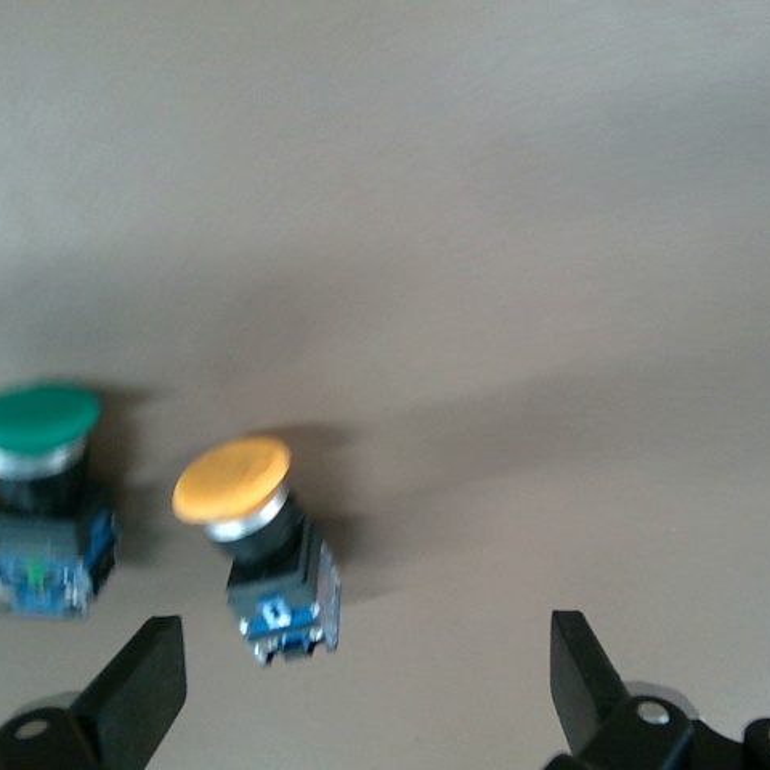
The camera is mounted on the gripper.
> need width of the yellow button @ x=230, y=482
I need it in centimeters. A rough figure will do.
4
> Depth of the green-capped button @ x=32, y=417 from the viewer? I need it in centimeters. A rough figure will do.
20
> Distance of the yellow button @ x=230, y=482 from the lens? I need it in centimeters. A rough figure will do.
20
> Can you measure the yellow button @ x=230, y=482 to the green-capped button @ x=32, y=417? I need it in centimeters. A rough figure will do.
7
